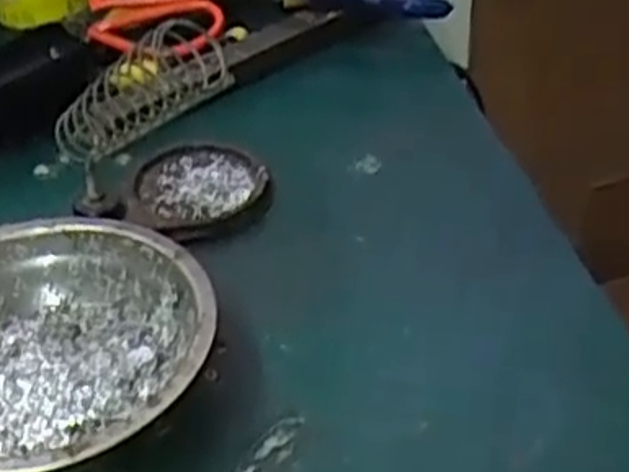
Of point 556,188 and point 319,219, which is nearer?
point 319,219

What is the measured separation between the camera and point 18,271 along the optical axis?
1.239 ft

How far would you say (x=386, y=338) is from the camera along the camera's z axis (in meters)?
0.382

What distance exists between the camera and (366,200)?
0.446 metres

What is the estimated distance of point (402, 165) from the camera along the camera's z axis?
18.15 inches

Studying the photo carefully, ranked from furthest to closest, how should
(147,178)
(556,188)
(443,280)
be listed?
(556,188) > (147,178) > (443,280)

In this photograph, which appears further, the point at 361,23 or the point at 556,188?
the point at 556,188

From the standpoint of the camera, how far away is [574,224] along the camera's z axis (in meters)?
0.858

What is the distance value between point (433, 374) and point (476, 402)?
2.0cm

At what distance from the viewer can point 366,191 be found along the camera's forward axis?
45.1cm

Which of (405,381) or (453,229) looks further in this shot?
(453,229)

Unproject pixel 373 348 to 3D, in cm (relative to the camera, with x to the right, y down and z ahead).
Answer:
(2.3, 4.5, 37.8)

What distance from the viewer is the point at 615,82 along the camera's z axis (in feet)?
2.490

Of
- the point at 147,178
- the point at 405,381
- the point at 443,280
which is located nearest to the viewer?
the point at 405,381

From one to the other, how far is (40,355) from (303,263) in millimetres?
124

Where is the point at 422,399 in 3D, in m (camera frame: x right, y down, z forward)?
(0.040, 0.061, 0.356)

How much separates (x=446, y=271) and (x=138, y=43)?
221 millimetres

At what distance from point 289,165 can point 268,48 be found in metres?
0.086

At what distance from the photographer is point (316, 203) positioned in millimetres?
447

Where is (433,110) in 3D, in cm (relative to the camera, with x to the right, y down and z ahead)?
(6.1, -6.5, 51.1)

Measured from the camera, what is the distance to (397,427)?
34.5 cm

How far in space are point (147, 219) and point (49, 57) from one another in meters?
0.127

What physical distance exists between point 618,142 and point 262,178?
1.446 ft
